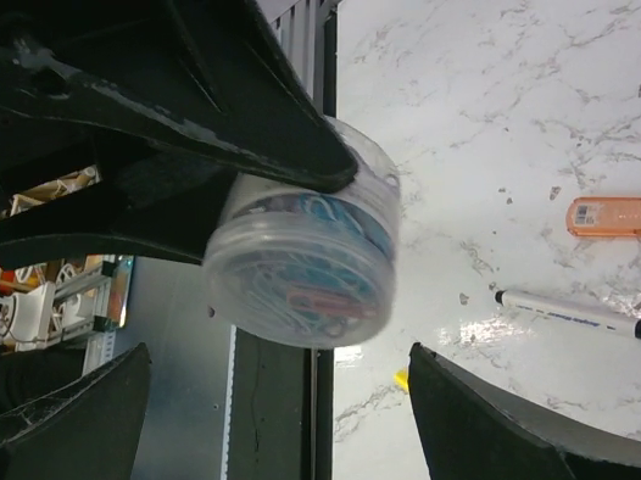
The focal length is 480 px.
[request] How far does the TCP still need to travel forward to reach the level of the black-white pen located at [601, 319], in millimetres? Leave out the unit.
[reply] 103
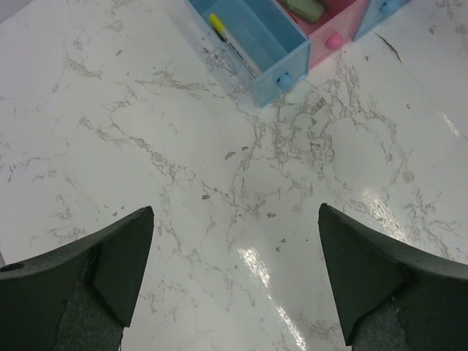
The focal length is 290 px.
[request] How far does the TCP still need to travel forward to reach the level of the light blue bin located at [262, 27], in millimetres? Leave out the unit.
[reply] 315
